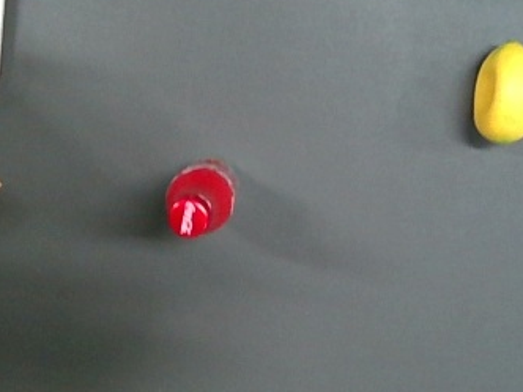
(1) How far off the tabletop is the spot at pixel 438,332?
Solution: Its height is 0 cm.
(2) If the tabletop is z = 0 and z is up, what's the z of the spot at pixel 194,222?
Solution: Its height is 19 cm.
